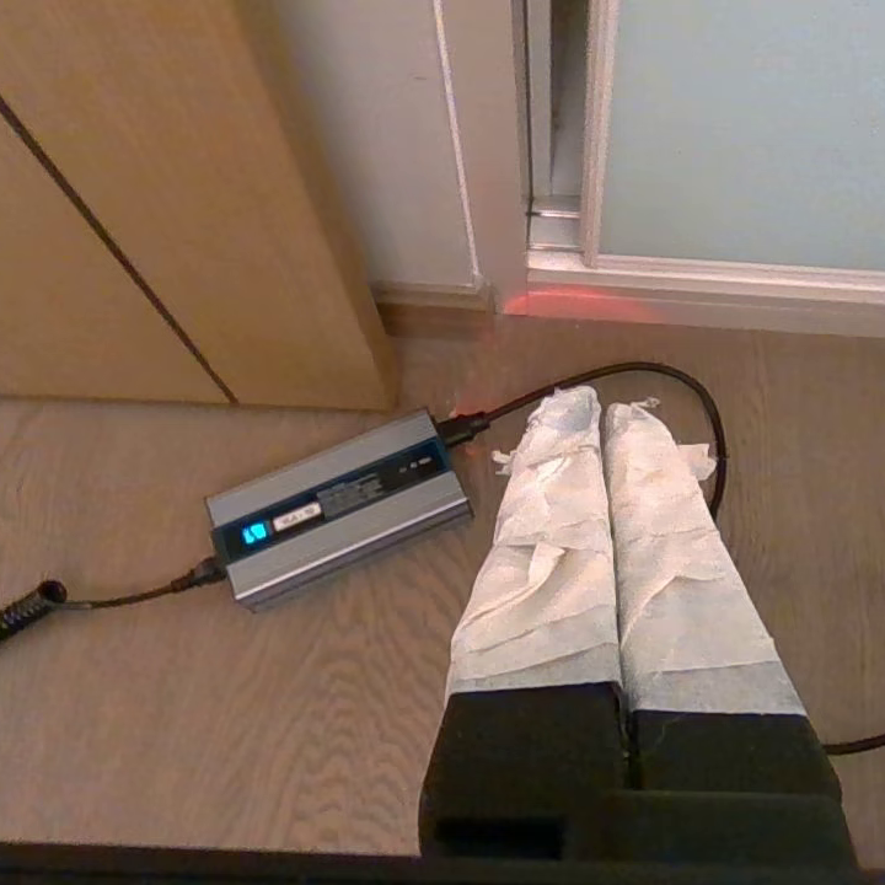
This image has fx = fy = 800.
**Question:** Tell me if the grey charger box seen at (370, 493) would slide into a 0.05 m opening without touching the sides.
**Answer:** no

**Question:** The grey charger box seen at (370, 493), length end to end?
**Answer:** About 0.226 m.

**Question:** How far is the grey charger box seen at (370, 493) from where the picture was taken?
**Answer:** Roughly 0.744 m.

